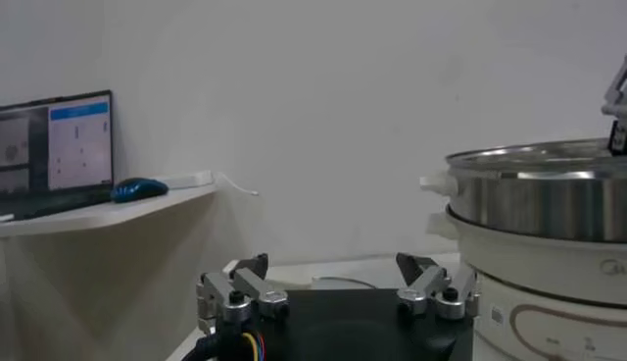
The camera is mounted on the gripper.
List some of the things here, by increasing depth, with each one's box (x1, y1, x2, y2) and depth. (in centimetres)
white electric steamer pot: [421, 139, 627, 361], 27.5 cm
blue computer mouse: [111, 178, 169, 203], 49.6 cm
white power adapter: [155, 170, 215, 189], 65.5 cm
black laptop: [0, 91, 114, 221], 71.1 cm

